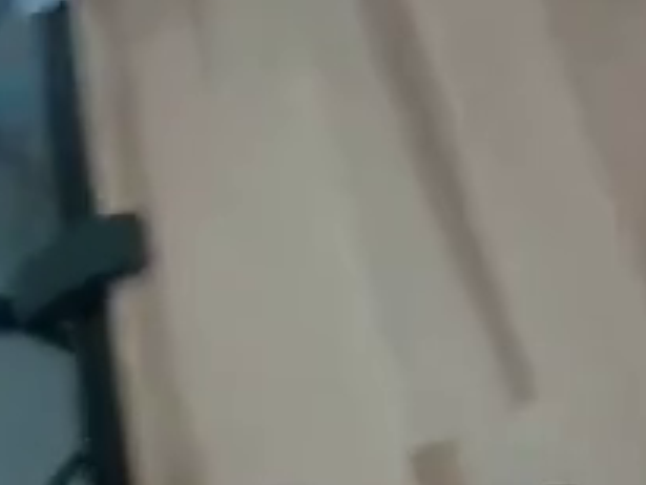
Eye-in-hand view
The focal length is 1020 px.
Q1. Looking at this photo, would you say the surface at x=83, y=102 is nearer to the camera than the surface at x=594, y=140? Return JSON.
A1. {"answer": false}

Q2. Depth estimate for the surface at x=363, y=467, please. [centimetres] Return JSON.
A2. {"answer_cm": 32.4}

Q3. Tell me the distance from the viewpoint to the surface at x=168, y=250. [centimetres] Return JSON.
A3. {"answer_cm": 40.7}

Q4. The surface at x=326, y=140 is how far from the camera (centimetres)? Return JSON.
A4. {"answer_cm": 39.2}

Q5. Find the distance between the surface at x=426, y=48 and the camera. [centimetres] Return JSON.
A5. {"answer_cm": 38.7}

Q6. Not the pixel distance, the real one: how far is the surface at x=426, y=48 from the surface at x=594, y=140 (centimetres)? Return JSON.
A6. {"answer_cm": 8.1}

Q7. Compute the depth of the surface at x=562, y=140 in camera coordinates. [centimetres] Return JSON.
A7. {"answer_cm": 34.1}

